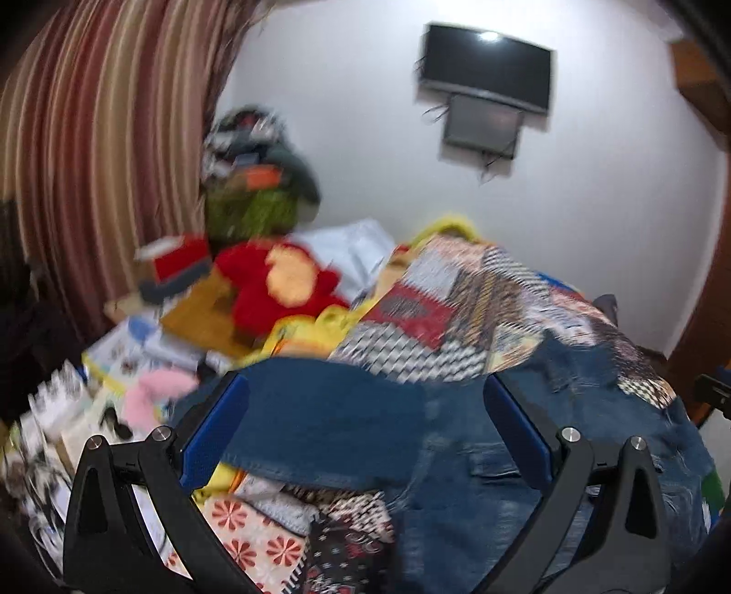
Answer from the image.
The 3D distance between pixel 243,144 and pixel 173,273 comes to 0.9 metres.
The actual distance between pixel 523,193 and pixel 266,75 is close to 1.9 metres.
Pixel 446,197 lies at roughly 1.5 metres from the camera.
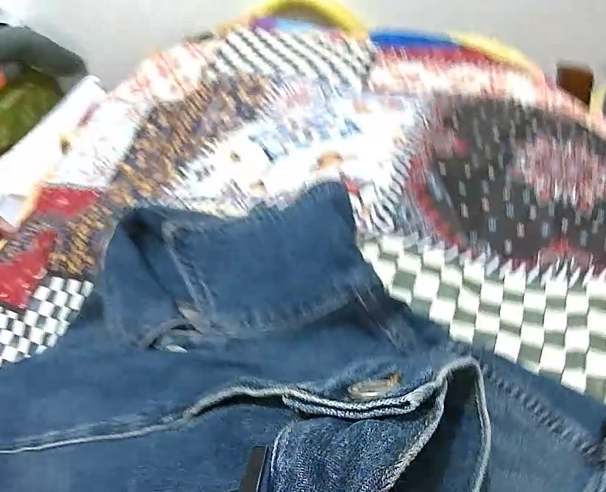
The 3D distance between pixel 3,480 and pixel 208,338 comes to 0.2 metres.
The actual distance between pixel 516,311 and pixel 175,367 is close to 0.2 metres.
Pixel 351,153 lies at roughly 0.4 metres from the camera.
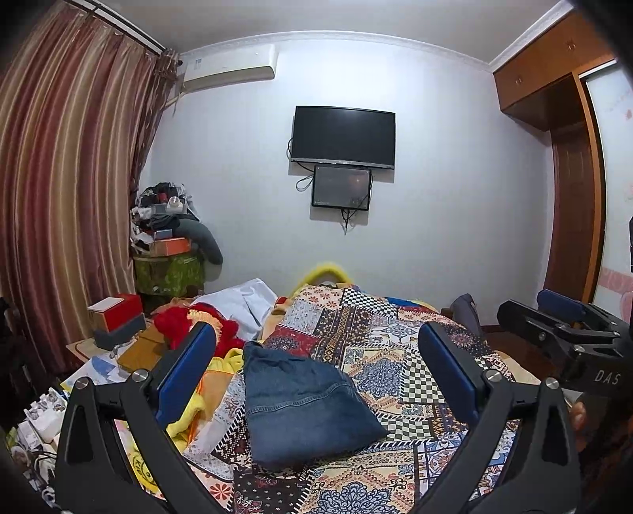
The 3D distance between pixel 429,135 and pixel 277,68 comes to 1.4 metres.
The actual distance between pixel 368,231 and pixel 425,243 is close to 0.5 metres.
Pixel 507,178 lies at roughly 1.6 metres from the camera.
